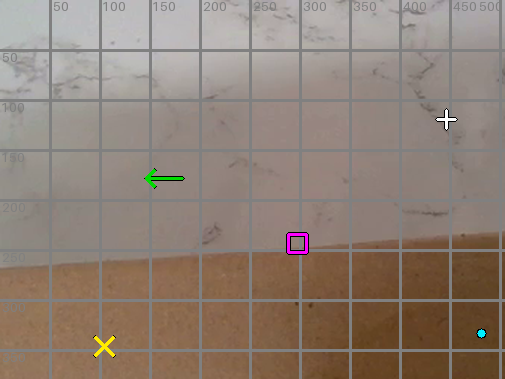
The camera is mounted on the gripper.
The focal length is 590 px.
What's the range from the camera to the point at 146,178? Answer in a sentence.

The camera is separated from the point at 146,178 by 315 mm.

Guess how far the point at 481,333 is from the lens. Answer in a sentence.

Seen from the camera, the point at 481,333 lies at a depth of 96 mm.

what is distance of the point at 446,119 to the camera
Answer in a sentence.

From the lens, the point at 446,119 is about 251 mm away.

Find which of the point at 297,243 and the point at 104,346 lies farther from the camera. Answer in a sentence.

Measured from the camera, the farther of the point at 297,243 and the point at 104,346 is the point at 297,243.

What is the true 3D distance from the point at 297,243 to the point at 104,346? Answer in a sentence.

The vector from the point at 297,243 to the point at 104,346 has a length of 156 mm.

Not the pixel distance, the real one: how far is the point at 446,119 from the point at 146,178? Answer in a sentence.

In the real scene, the point at 446,119 and the point at 146,178 are separated by 155 mm, point to point.

